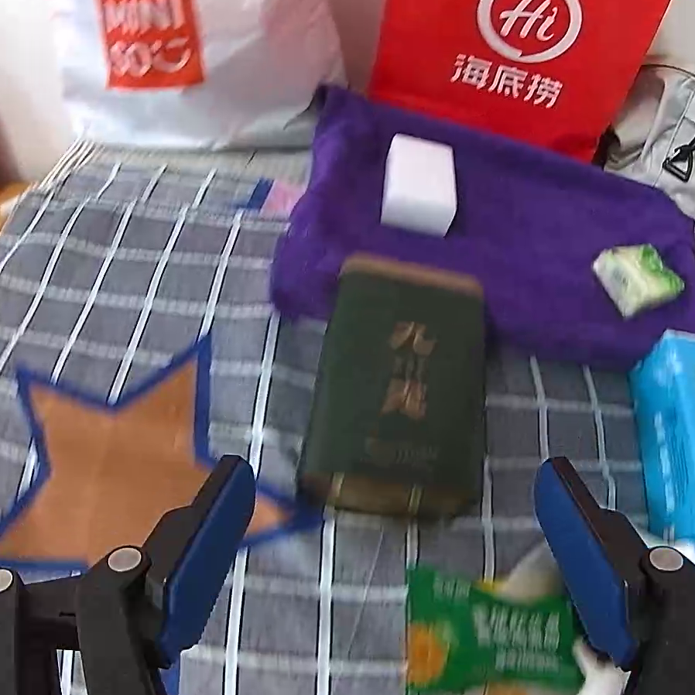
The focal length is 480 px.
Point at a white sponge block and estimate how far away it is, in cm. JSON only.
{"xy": [420, 184], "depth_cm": 33.3}
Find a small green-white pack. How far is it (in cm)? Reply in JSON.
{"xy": [637, 269], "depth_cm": 34.1}
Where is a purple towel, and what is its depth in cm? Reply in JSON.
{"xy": [527, 237], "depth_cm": 37.5}
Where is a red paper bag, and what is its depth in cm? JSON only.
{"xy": [519, 5], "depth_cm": 29.6}
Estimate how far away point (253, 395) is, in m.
0.252
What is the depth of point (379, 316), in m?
0.227
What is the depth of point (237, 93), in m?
0.299
